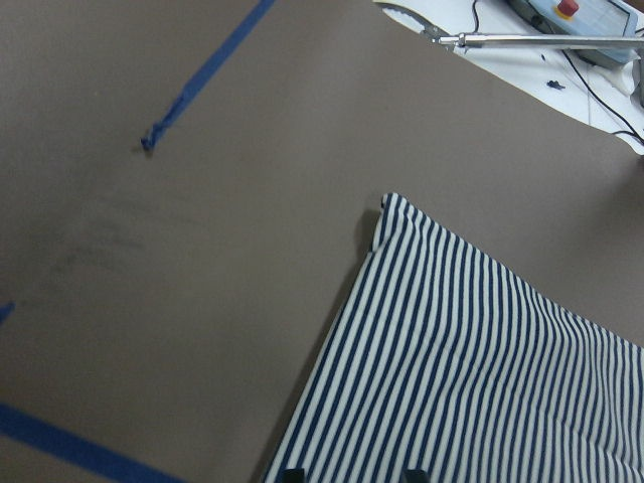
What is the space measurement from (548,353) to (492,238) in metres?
0.08

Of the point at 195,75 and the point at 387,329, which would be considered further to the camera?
the point at 195,75

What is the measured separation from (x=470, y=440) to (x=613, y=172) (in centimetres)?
29.9

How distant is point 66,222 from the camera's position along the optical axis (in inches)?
8.93

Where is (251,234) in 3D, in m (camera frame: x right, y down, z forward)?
(-0.039, -0.005, 0.259)

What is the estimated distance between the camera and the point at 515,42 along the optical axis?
2.031 feet

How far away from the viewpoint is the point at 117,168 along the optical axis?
25.0 centimetres

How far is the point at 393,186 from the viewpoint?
31.3 cm

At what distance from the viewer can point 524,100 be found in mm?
421

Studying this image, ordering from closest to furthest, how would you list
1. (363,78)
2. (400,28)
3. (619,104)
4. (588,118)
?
(363,78) → (400,28) → (588,118) → (619,104)

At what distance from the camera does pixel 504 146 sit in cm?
37.7

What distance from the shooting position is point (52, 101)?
257mm

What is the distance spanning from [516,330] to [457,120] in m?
0.17

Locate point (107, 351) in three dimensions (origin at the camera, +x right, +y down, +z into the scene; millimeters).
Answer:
(-94, 47, 205)

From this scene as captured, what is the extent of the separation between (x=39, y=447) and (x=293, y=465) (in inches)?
4.03

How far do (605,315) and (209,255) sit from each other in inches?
10.64

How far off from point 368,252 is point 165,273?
4.59 inches

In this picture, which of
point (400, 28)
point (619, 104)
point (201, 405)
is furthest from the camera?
point (619, 104)

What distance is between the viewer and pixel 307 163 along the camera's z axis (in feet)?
0.98

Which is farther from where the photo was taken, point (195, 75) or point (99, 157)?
point (195, 75)

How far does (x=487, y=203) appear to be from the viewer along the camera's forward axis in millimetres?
337

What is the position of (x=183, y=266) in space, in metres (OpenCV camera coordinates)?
(-0.070, 0.011, 0.236)
